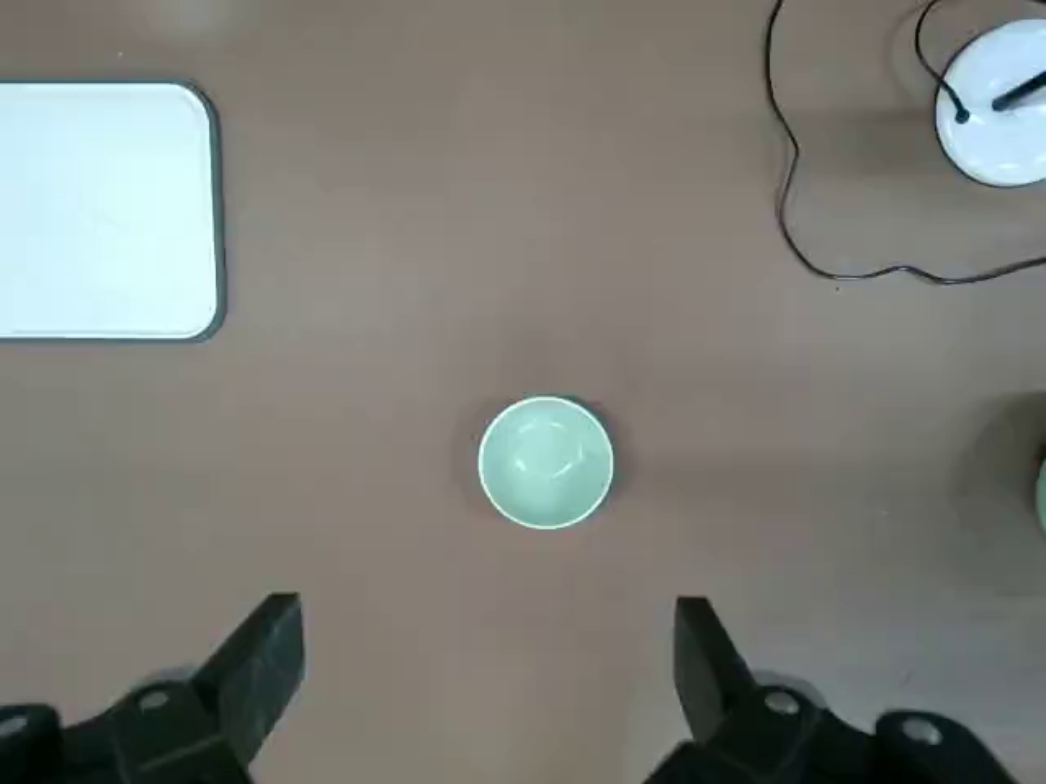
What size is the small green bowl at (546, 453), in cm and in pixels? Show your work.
True size ≈ 12.5 cm
Edges: (478, 463), (613, 463)
Apparent size = 613 − 478 = 135 px
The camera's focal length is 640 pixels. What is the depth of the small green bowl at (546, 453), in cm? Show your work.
Distance = focal length × true size ÷ apparent size = 640 × 12.5 ÷ 135 = 59.3 cm
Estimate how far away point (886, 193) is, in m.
0.580
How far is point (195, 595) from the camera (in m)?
0.653
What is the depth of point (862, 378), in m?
0.599
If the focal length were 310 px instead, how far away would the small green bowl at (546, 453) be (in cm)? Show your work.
Distance = focal length × true size ÷ apparent size = 310 × 12.5 ÷ 135 = 28.7 cm
